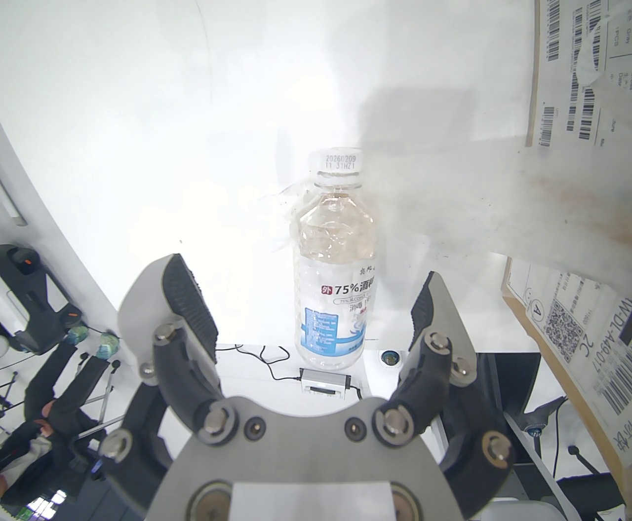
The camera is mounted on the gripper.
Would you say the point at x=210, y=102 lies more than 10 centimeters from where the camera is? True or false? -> True
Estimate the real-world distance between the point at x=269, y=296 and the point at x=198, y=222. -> 10.6 centimeters
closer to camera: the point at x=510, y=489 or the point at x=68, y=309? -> The point at x=510, y=489
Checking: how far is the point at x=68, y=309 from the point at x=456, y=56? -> 220.1 centimeters
